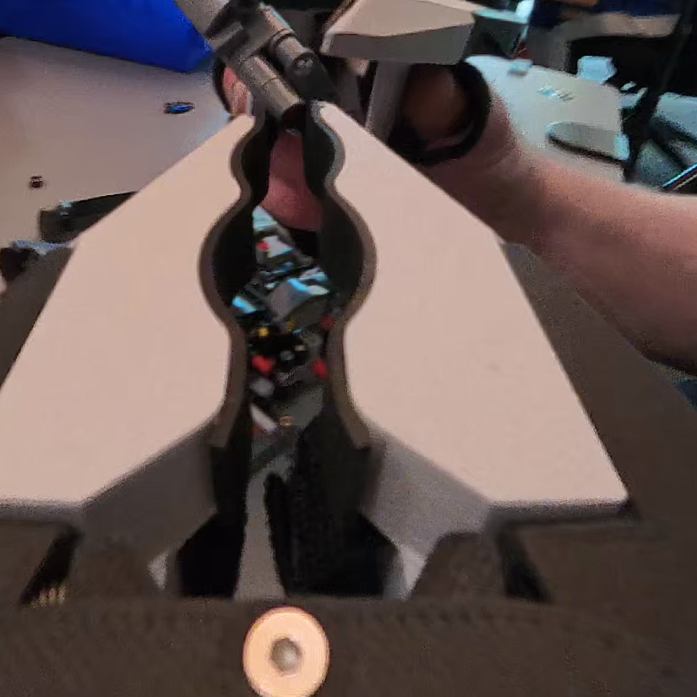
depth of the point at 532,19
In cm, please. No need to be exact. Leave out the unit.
195
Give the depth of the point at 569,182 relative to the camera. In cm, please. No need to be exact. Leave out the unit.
34
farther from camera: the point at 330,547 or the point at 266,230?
point at 266,230
